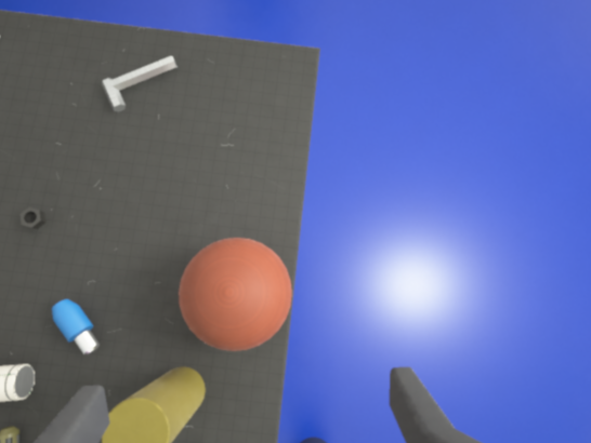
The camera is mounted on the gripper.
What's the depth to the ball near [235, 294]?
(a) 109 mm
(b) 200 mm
(b)
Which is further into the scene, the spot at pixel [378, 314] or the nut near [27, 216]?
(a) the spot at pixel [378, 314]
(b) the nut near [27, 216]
(a)
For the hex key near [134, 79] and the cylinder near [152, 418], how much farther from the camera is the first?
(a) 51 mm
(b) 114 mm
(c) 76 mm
(b)
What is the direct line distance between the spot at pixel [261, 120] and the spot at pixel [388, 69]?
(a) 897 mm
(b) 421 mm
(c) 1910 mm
(a)
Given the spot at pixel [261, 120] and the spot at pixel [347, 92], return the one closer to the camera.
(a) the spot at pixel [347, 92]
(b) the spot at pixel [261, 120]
(b)
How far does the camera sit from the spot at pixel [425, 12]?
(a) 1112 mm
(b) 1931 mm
(a)
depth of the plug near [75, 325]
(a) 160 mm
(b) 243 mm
(b)
